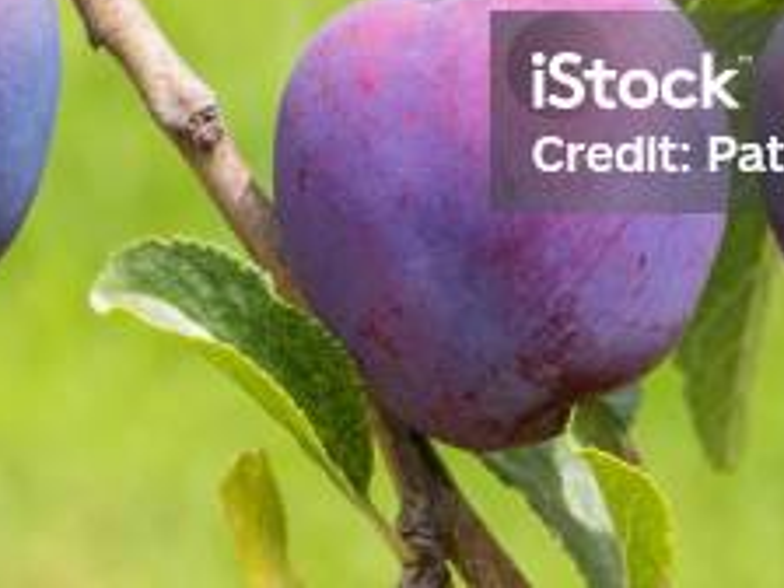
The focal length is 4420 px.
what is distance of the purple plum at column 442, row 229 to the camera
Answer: 38.6 centimetres
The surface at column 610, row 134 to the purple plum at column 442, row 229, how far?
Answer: 1.9 centimetres
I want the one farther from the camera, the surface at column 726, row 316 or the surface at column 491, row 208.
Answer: The surface at column 726, row 316
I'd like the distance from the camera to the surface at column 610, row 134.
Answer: 39.4 centimetres
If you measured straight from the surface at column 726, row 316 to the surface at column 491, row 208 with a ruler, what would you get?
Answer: 11.2 centimetres
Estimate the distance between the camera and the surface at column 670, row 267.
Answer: 39.5 centimetres
